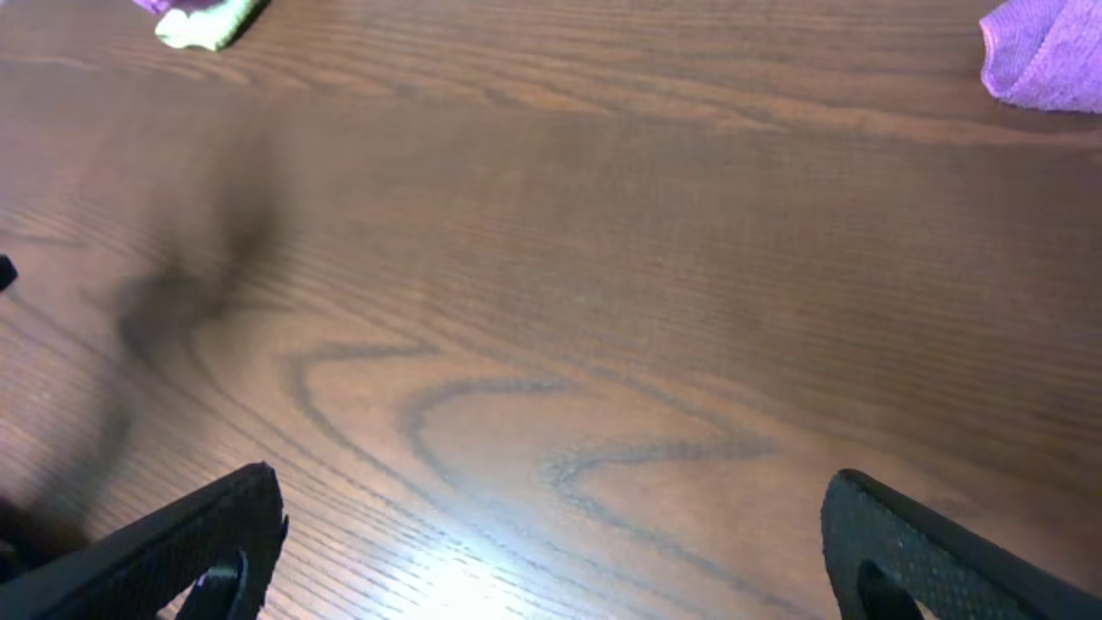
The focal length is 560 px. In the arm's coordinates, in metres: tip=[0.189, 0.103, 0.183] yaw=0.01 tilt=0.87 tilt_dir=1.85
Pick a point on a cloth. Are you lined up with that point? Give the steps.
Cloth: at (1042, 33)
Going straight down, the gripper lands at: (668, 532)
Offset right in the picture ~ 0.199 m
Offset up in the picture ~ 0.224 m
Picture right, in the arm's axes = (cos(yaw), sin(yaw)) = (cos(0.01), sin(0.01)) = (1.000, 0.010)
Picture up, in the arm's axes = (-sin(yaw), cos(yaw)) = (-0.010, 1.000)
Move = offset right * picture right + offset up * picture up = 0.199 * (1.000, 0.010) + 0.224 * (-0.010, 1.000) = (0.197, 0.226) m
New position = tip + move = (0.189, 0.103) + (0.197, 0.226) = (0.386, 0.329) m
Length of the move = sqrt(0.197**2 + 0.226**2) = 0.300 m
Lined up (within 0.02 m)? 0.300 >= 0.02, so no
